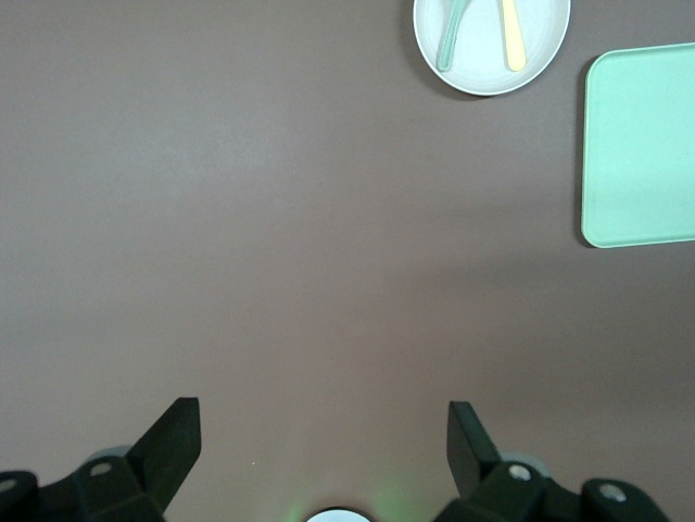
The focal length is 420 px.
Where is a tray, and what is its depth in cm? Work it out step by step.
Pixel: (641, 143)
Edge pixels: (638, 49), (638, 244)
Apparent size = 244 - 49 = 195 px
Real size ≈ 26.5 cm
Depth = focal length * real size / apparent size = 420 * 26.5 / 195 = 57.1 cm
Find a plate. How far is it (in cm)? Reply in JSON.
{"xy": [478, 56], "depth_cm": 56.1}
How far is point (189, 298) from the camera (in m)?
0.635
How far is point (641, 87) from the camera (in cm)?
56.7
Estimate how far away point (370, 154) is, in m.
0.590
